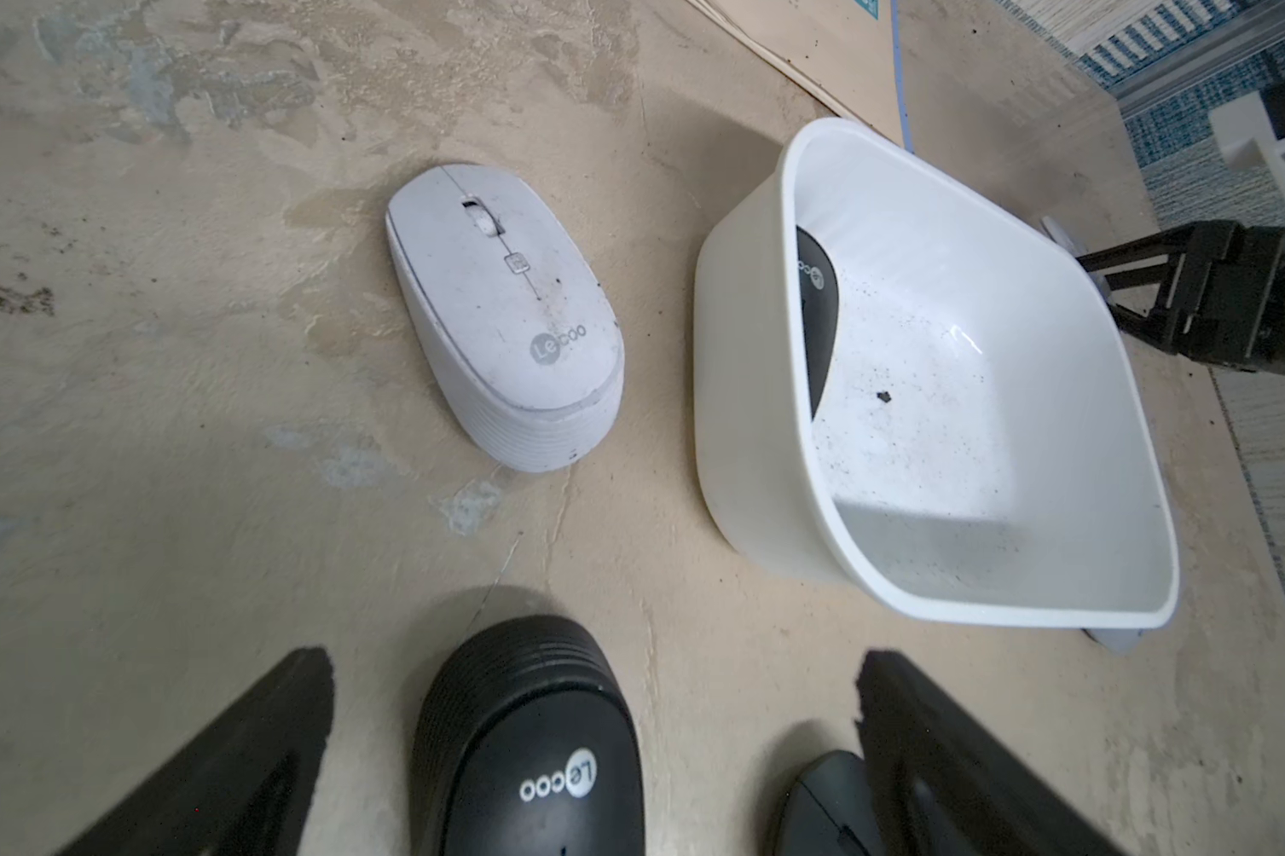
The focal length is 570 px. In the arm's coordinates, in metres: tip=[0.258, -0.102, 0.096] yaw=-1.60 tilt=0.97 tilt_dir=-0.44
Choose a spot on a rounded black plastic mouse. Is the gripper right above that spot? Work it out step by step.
Rounded black plastic mouse: pixel (529, 796)
Going straight down, the gripper lands at: (477, 651)
Offset right in the picture ≈ 0.010 m
Offset up in the picture ≈ -0.028 m
Picture right, in the arm's axes = (cos(yaw), sin(yaw)) = (cos(-1.60), sin(-1.60)) = (-0.029, -1.000)
Picture up, in the arm's axes = (-sin(yaw), cos(yaw)) = (1.000, -0.029)
Move = offset right * picture right + offset up * picture up = 0.010 * (-0.029, -1.000) + (-0.028) * (1.000, -0.029) = (-0.028, -0.009) m
Target = tip + move = (0.258, -0.102) + (-0.028, -0.009) = (0.230, -0.111) m
Distance to move = sqrt((-0.028)^2 + (-0.009)^2) = 0.029 m
Lined up (within 0.02 m)? 0.029 >= 0.02, so no
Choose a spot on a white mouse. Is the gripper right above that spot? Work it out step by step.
White mouse: pixel (506, 298)
Going straight down, the gripper lands at: (477, 651)
Offset right in the picture ≈ -0.004 m
Offset up in the picture ≈ 0.088 m
Picture right, in the arm's axes = (cos(yaw), sin(yaw)) = (cos(-1.60), sin(-1.60)) = (-0.029, -1.000)
Picture up, in the arm's axes = (-sin(yaw), cos(yaw)) = (1.000, -0.029)
Move = offset right * picture right + offset up * picture up = -0.004 * (-0.029, -1.000) + 0.088 * (1.000, -0.029) = (0.088, 0.001) m
Target = tip + move = (0.258, -0.102) + (0.088, 0.001) = (0.346, -0.101) m
Distance to move = sqrt(0.088^2 + 0.001^2) = 0.088 m
Lined up (within 0.02 m)? 0.088 >= 0.02, so no
